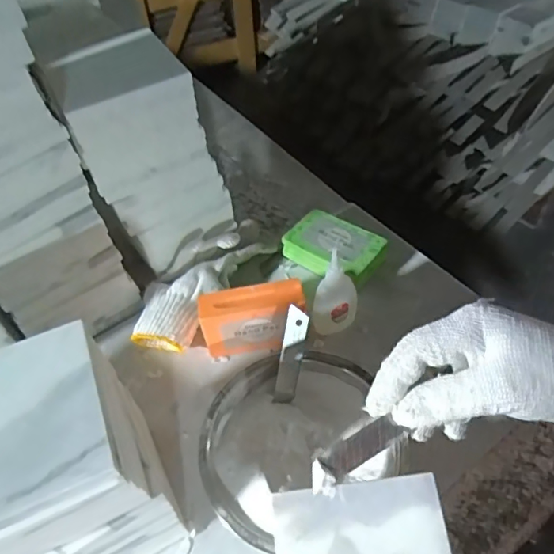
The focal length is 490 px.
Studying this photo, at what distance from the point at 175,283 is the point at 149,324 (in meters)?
0.04

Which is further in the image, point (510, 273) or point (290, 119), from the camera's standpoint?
point (290, 119)

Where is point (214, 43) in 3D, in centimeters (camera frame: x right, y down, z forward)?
(-26.8, -99.8, 208.2)

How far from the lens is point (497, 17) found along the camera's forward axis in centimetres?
139.7

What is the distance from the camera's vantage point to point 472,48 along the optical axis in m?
1.41

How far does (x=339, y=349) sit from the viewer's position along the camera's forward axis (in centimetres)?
45.5

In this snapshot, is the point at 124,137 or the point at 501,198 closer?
the point at 124,137

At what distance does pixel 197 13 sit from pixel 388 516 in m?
2.07

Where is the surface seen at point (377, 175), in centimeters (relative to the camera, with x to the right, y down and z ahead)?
(34.0, -34.2, 164.3)

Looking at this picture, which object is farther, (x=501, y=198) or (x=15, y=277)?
(x=501, y=198)

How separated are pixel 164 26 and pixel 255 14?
1.216 ft

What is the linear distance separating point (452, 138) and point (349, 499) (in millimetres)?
1409

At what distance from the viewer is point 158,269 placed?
49.6cm

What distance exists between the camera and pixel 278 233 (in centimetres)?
56.0

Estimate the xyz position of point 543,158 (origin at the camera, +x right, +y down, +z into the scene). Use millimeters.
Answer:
(761, -338, 1394)

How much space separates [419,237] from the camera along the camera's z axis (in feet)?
5.57

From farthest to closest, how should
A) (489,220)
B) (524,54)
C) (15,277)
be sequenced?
(489,220)
(524,54)
(15,277)

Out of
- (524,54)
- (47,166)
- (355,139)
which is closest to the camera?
(47,166)

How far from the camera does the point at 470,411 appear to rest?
11.24 inches

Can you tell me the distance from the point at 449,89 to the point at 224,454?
57.84 inches

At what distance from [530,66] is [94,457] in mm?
1556

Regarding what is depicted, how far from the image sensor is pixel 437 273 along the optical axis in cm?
50.4

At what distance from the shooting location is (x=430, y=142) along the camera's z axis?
60.31 inches
